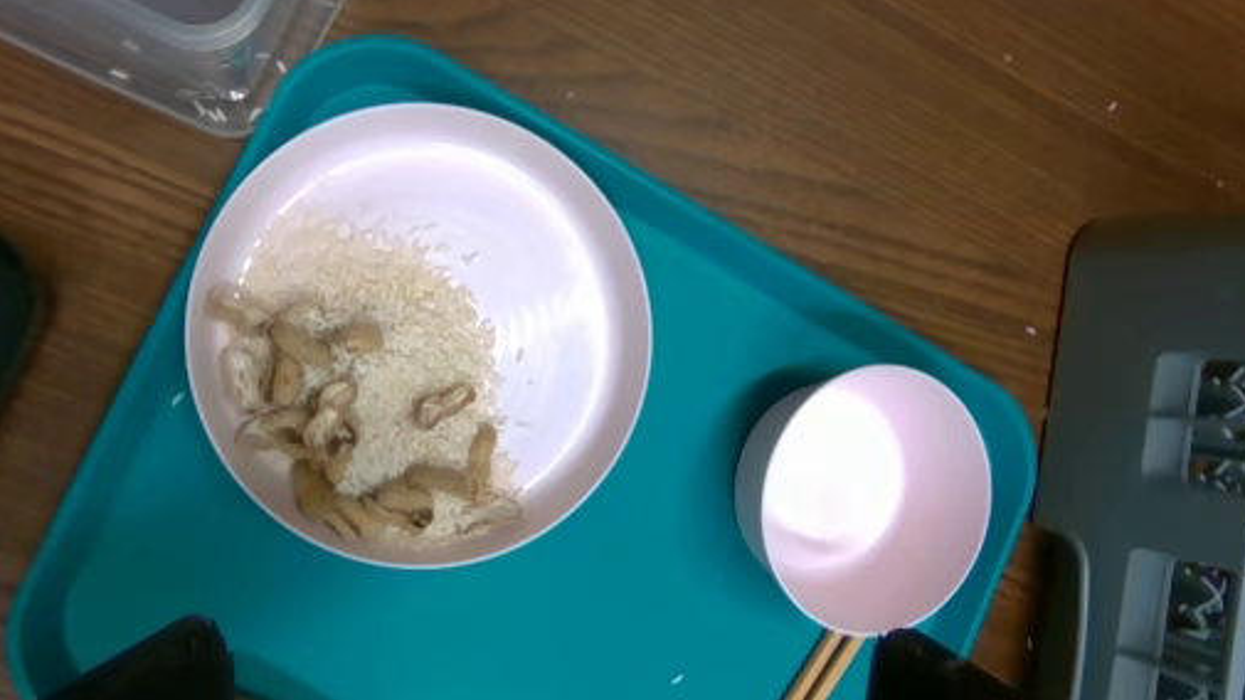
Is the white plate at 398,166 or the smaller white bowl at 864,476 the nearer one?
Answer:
the white plate
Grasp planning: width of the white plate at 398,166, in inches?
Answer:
7 inches
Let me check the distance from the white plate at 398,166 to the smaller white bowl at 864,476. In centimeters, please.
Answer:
27 centimeters
